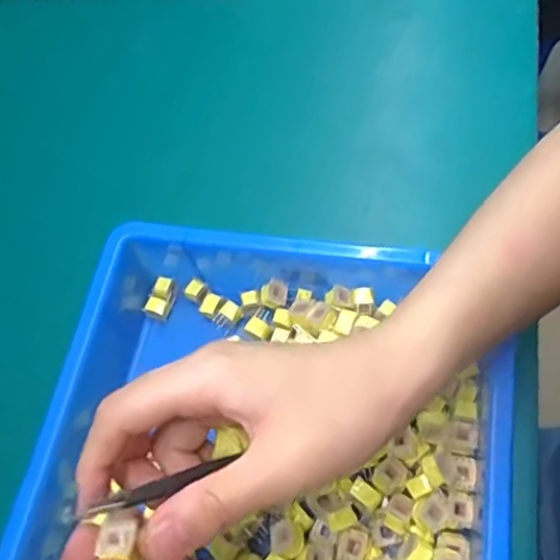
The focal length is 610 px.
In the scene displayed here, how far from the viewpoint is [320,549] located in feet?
1.081

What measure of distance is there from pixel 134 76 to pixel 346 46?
0.661 feet

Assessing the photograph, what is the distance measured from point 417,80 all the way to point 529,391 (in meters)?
0.271

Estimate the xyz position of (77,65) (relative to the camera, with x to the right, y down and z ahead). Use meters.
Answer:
(-0.189, -0.203, 0.568)

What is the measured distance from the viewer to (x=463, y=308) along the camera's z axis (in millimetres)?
265

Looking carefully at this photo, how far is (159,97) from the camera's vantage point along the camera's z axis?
0.574 metres

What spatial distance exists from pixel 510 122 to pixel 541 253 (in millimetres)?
214

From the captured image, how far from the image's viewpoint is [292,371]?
24.8 cm

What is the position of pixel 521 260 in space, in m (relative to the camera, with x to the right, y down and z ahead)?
(0.110, -0.010, 0.271)

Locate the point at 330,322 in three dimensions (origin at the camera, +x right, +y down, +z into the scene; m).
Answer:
(0.031, 0.025, 0.371)

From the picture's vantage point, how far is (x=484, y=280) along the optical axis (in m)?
0.270

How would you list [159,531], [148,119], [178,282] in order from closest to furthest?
[159,531]
[178,282]
[148,119]

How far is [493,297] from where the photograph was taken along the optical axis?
266mm

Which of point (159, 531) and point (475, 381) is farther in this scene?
point (475, 381)

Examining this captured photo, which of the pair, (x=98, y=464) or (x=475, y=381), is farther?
(x=475, y=381)

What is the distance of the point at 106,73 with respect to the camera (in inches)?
22.42

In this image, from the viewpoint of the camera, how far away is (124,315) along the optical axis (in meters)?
0.412

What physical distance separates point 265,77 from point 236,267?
0.240 meters

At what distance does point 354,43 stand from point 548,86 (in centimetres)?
106.6

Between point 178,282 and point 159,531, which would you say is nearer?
point 159,531

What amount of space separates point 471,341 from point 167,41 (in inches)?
16.97

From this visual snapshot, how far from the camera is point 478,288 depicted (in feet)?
0.879

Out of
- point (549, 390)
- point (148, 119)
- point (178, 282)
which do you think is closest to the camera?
point (178, 282)
